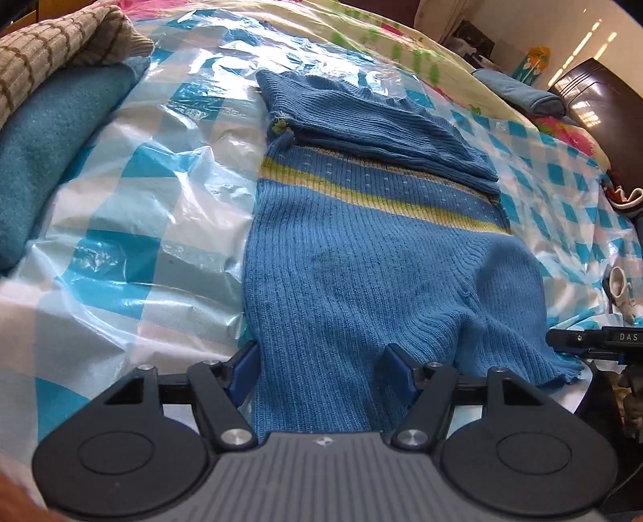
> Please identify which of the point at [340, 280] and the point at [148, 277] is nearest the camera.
the point at [148, 277]
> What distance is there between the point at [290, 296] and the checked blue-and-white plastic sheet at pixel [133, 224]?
roughly 108 mm
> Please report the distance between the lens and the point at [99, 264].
roughly 135 mm
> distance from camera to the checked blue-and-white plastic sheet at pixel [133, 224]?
roughly 155 mm
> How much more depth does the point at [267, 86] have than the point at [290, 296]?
roughly 113 mm
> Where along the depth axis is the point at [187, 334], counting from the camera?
roughly 140 mm
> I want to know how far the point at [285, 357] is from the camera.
roughly 149 mm
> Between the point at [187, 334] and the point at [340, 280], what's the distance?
roughly 95 mm
